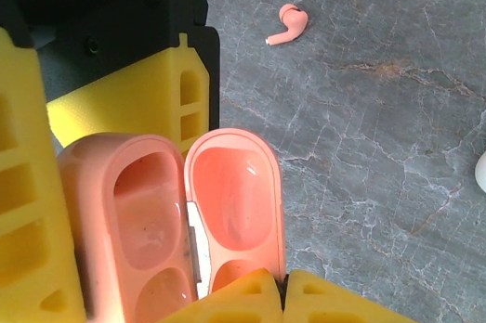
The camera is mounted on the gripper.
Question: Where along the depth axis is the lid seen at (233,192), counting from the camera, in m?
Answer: 0.087 m.

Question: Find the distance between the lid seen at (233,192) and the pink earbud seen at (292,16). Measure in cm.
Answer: 18.2 cm.

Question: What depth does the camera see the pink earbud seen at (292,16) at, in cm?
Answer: 23.9 cm.

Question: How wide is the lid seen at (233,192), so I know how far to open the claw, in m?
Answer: 0.022 m.

